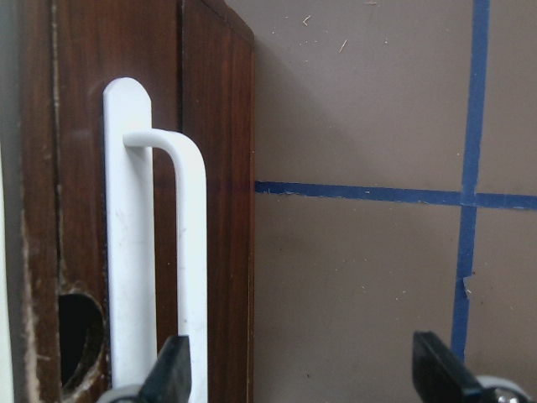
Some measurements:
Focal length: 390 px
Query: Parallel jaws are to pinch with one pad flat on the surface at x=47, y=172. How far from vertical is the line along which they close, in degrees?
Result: 87
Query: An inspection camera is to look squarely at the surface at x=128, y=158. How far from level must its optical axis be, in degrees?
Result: 6
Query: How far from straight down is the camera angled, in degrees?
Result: 20
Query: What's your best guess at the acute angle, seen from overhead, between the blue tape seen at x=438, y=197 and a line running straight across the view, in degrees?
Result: 2
